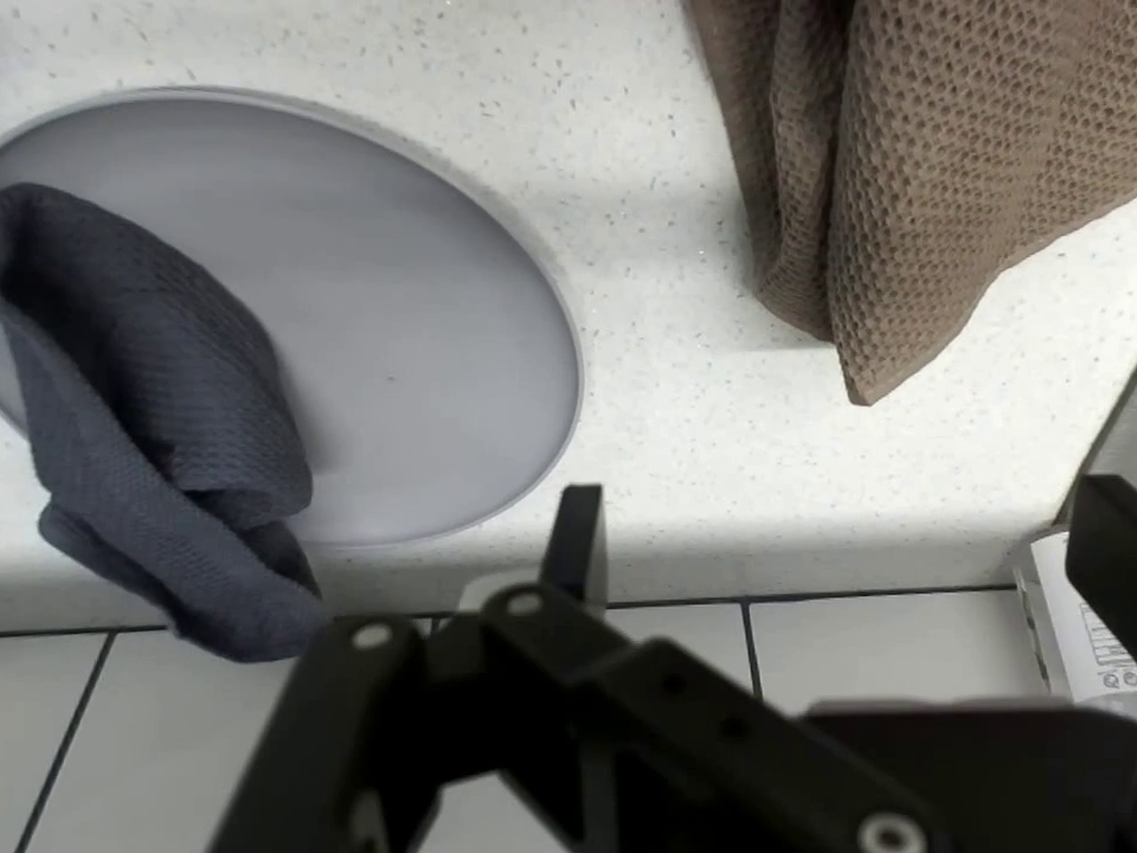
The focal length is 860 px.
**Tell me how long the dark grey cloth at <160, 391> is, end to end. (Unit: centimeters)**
I'd say 21.9 cm.

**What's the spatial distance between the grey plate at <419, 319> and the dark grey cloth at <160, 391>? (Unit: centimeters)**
Around 10.6 cm.

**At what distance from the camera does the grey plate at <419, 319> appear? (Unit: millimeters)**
Approximately 386 mm.

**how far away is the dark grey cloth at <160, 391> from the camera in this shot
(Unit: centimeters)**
The dark grey cloth at <160, 391> sits about 34.9 cm away.

